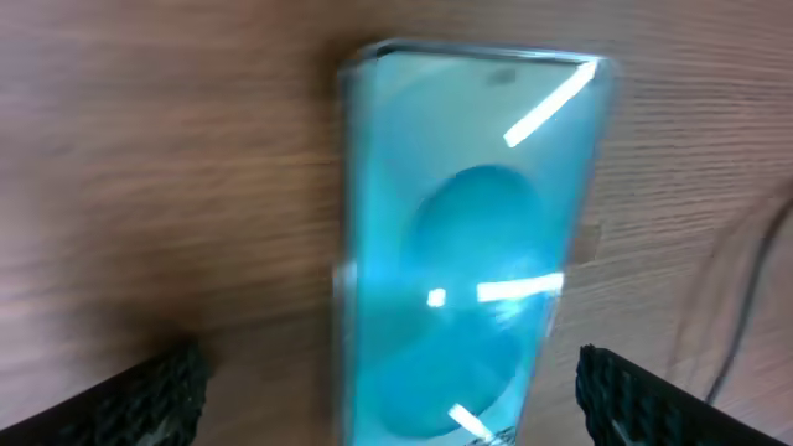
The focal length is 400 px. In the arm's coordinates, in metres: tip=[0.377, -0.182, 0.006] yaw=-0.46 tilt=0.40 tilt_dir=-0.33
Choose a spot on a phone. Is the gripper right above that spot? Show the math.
Phone: pixel (465, 249)
Going straight down, the gripper lands at: (372, 327)
Error right in the picture ≈ 0.026 m
Error up in the picture ≈ 0.020 m
Picture right, in the arm's axes = (cos(yaw), sin(yaw)) = (cos(-0.46), sin(-0.46)) = (0.896, -0.444)
Picture up, in the arm's axes = (-sin(yaw), cos(yaw)) = (0.444, 0.896)
Move = error right * picture right + error up * picture up = 0.026 * (0.896, -0.444) + 0.020 * (0.444, 0.896) = (0.032, 0.006) m
New position = tip + move = (0.377, -0.182) + (0.032, 0.006) = (0.409, -0.176) m
Distance to move = sqrt(0.032^2 + 0.006^2) = 0.033 m
Lined up (within 0.02 m)? 0.033 >= 0.02, so no
